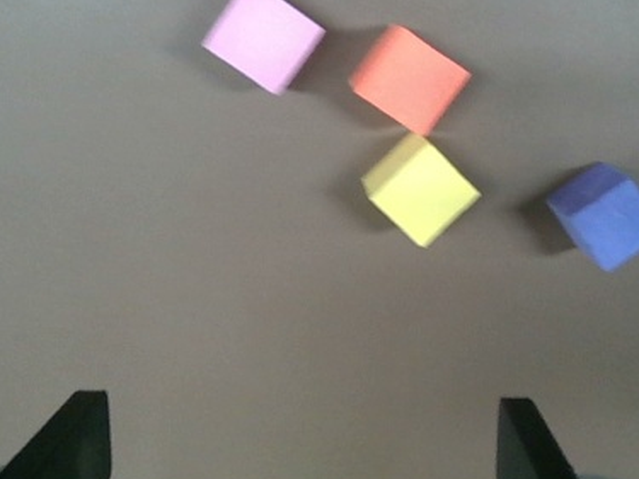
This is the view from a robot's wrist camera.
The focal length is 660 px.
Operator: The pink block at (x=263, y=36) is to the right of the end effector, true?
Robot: nope
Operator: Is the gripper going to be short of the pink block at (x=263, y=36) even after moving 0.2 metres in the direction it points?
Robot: yep
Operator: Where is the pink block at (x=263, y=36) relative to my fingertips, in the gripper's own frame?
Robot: left by 0.050 metres / up by 0.138 metres / forward by 0.325 metres
